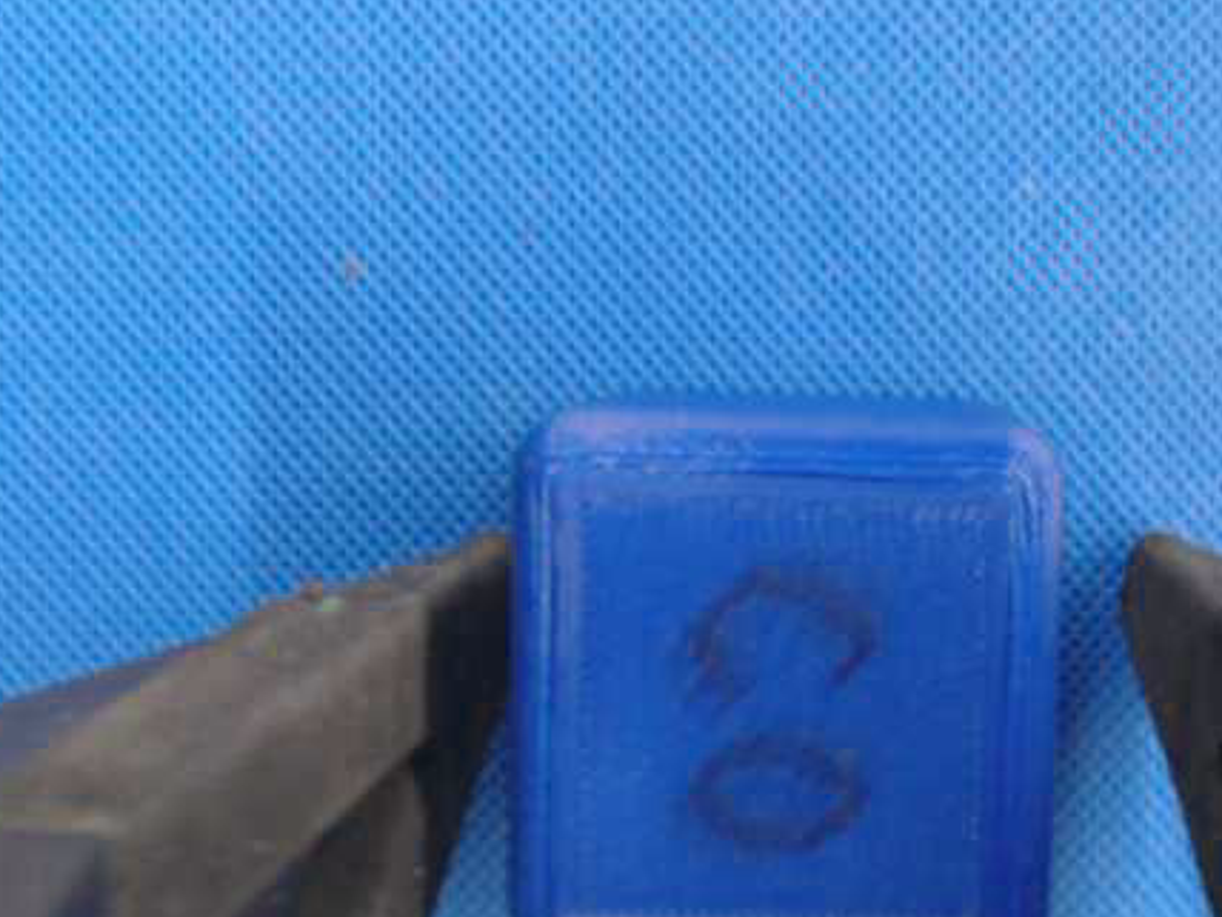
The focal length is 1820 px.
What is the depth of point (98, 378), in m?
0.169
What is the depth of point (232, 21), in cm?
16.6
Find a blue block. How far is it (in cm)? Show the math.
Location: (783, 607)
Opposite edges: (514, 682), (1053, 691)
Size in pixels = √((1053 - 514)² + (691 - 682)²) = 539 px
Real size ≈ 4.0 cm
Distance from the camera = focal length · real size / size in pixels = 1820 · 4.0 / 539 = 13.5 cm
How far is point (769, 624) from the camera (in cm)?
13.4
